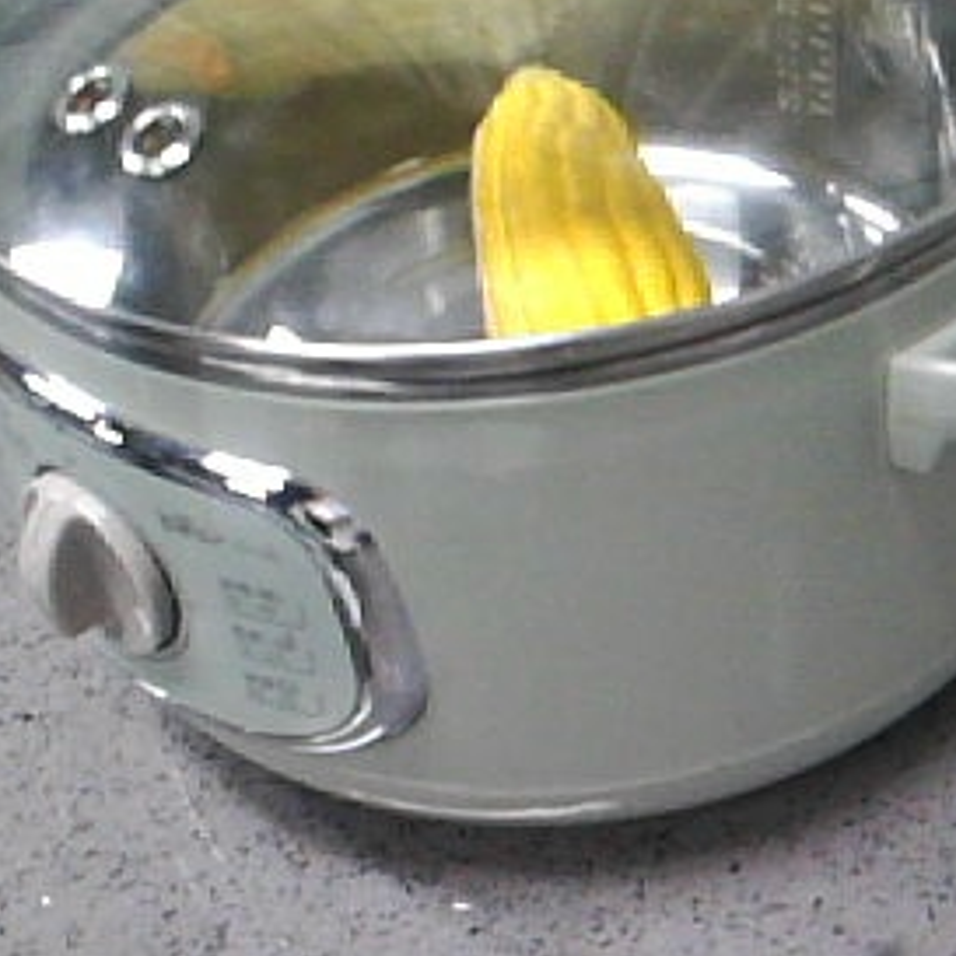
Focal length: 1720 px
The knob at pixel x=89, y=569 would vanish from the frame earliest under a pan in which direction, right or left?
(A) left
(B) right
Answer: (B)
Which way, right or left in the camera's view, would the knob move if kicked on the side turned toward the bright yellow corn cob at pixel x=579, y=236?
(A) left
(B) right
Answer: (A)
